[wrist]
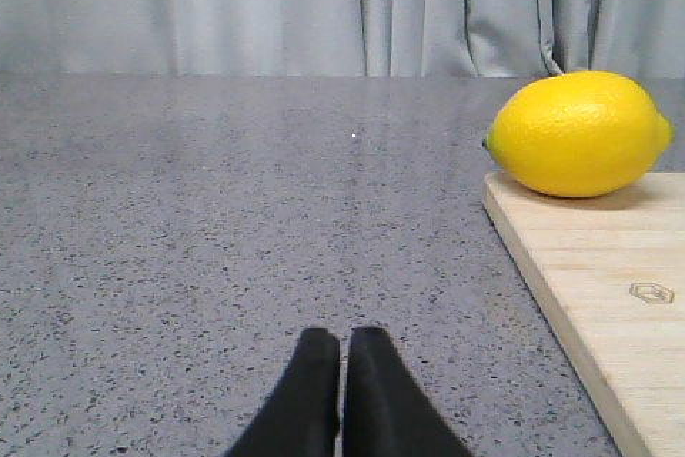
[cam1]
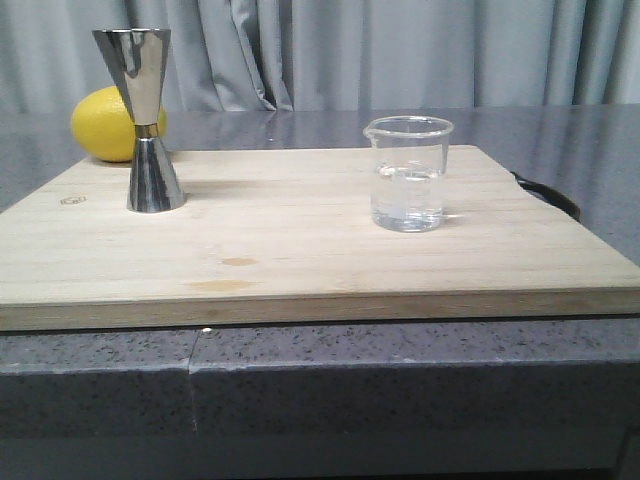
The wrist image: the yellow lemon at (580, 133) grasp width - 7.5 centimeters
